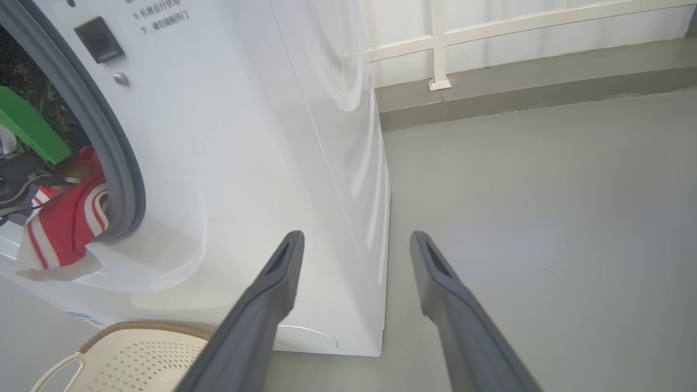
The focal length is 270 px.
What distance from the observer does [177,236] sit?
246mm

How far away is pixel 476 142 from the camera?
69.6 centimetres

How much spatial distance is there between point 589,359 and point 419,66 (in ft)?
2.692

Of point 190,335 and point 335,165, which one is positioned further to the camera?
point 190,335

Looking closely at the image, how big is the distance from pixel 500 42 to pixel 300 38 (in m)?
0.904

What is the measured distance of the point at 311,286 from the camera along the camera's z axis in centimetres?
24.1

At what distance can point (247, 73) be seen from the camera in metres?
0.121

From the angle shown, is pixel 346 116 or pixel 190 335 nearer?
pixel 346 116

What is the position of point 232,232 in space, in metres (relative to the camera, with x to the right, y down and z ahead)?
(-0.089, 0.028, 0.202)

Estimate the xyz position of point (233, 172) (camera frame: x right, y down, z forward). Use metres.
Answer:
(-0.070, -0.014, 0.161)

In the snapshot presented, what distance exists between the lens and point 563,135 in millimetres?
634

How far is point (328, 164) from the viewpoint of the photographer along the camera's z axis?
20.7cm

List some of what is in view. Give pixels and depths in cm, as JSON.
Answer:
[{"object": "red-and-white striped hem", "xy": [60, 233], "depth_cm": 21.5}, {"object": "white railing", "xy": [438, 49], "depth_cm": 76.1}, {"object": "grey gasket", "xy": [117, 164], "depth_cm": 19.5}]

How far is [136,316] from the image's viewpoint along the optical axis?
0.373 meters

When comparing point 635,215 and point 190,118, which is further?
point 635,215

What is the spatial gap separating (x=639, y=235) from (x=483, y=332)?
55.0 centimetres

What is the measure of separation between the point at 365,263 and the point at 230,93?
8.98 inches

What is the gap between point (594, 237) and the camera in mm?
423
